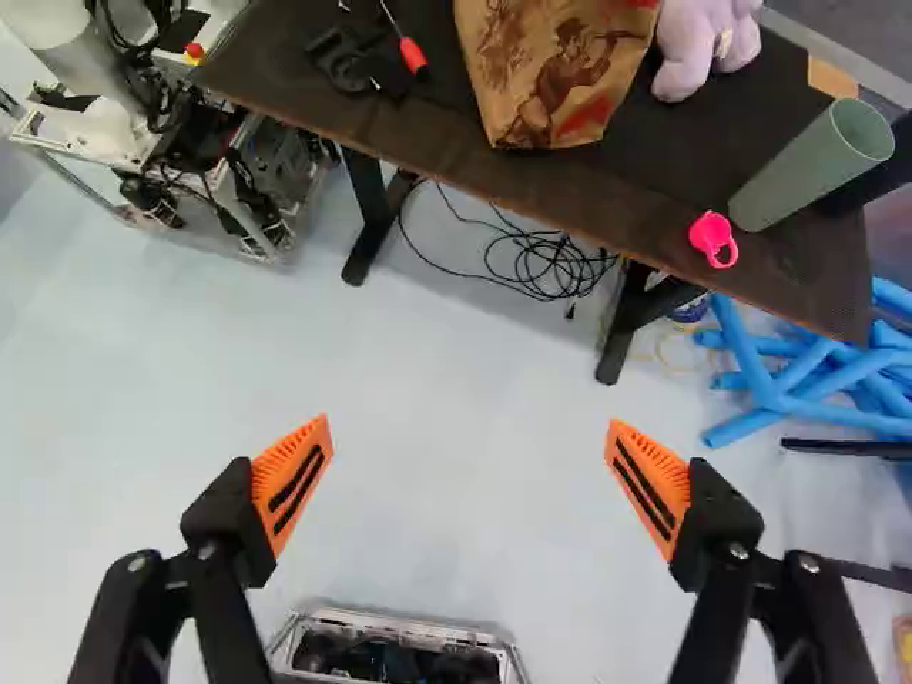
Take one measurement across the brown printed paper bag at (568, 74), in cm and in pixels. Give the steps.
Physical size ≈ 23.1 cm
Edges: (469, 74), (634, 74)
Size in pixels = 634 - 469 = 165 px
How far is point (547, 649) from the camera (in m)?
0.925
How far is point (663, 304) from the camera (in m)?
0.943
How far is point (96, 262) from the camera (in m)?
1.047
